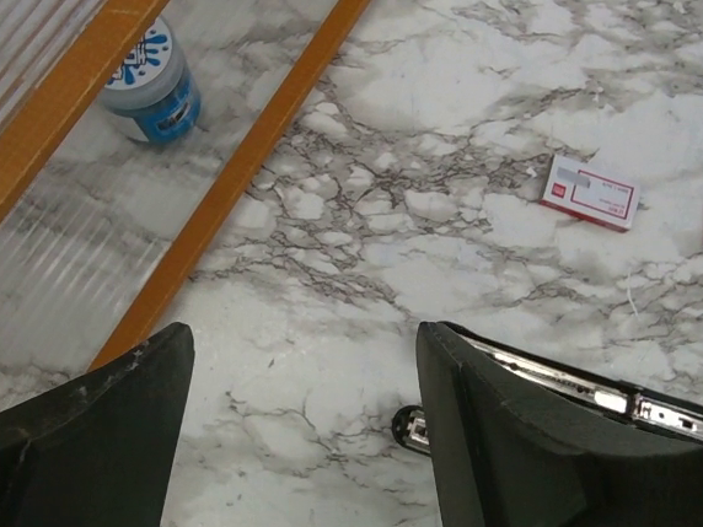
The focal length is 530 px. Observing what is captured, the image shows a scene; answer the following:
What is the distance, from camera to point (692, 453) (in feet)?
0.145

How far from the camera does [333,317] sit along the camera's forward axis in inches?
14.87

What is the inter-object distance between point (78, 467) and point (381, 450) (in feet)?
1.002

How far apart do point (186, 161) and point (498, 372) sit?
1.125ft

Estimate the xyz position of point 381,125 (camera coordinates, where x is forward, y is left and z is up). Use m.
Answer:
(0.414, -0.023, 0.107)

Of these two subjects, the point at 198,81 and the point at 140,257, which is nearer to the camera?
the point at 140,257

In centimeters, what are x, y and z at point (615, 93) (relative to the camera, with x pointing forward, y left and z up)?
(43.2, -21.1, 13.6)

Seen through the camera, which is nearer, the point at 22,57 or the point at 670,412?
the point at 670,412

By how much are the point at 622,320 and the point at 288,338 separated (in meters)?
0.241

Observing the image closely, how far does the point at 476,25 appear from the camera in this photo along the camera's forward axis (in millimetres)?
440

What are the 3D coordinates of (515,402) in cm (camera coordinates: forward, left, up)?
(8.9, -2.7, -2.3)

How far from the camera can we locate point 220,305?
0.375 metres

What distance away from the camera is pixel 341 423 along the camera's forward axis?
1.186 ft

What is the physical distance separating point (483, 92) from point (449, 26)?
0.213 ft

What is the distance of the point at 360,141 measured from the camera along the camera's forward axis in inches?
16.14

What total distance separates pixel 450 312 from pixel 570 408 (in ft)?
0.969

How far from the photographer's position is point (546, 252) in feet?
1.305

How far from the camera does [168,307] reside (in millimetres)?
374

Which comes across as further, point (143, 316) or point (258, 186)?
point (258, 186)

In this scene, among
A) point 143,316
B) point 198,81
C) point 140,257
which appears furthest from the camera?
point 198,81

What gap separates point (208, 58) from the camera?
0.417 m

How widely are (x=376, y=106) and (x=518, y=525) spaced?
37.8cm

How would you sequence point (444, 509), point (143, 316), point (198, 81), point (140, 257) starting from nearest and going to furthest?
1. point (444, 509)
2. point (143, 316)
3. point (140, 257)
4. point (198, 81)
